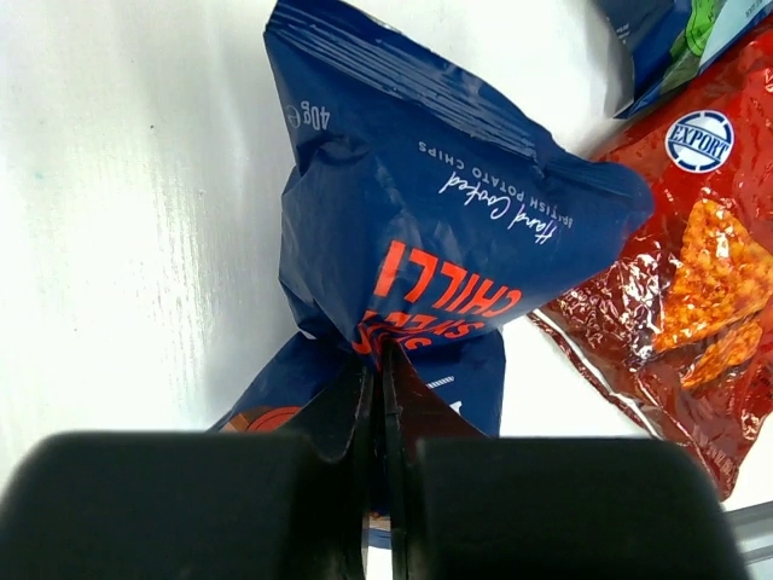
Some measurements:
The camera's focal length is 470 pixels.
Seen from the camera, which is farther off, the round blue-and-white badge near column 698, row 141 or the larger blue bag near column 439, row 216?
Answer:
The round blue-and-white badge.
